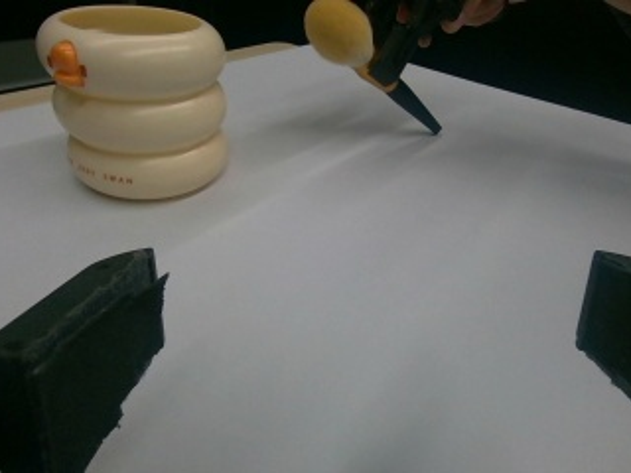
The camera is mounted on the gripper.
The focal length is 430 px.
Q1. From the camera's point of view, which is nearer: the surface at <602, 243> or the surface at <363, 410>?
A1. The surface at <363, 410>

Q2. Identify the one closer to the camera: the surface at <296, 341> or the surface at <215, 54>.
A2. The surface at <296, 341>

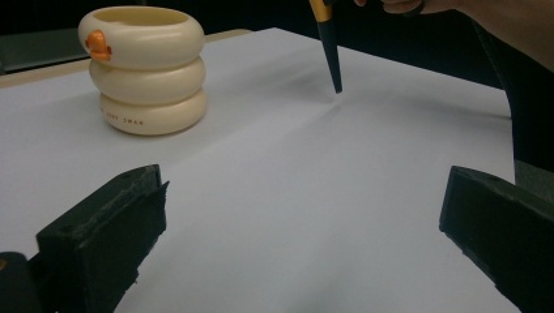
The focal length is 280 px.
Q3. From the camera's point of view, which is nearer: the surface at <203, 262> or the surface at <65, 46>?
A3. The surface at <203, 262>

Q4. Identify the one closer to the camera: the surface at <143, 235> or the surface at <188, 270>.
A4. The surface at <143, 235>

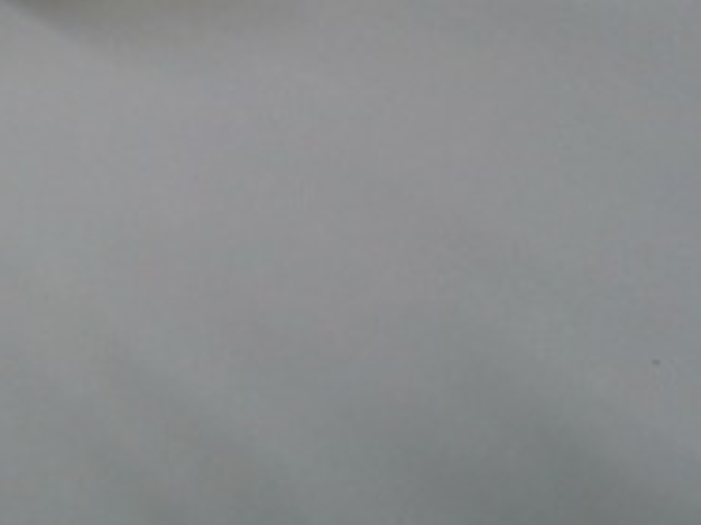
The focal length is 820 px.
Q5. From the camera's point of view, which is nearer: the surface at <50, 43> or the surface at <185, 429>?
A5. The surface at <185, 429>

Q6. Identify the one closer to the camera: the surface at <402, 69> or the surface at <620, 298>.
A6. The surface at <620, 298>

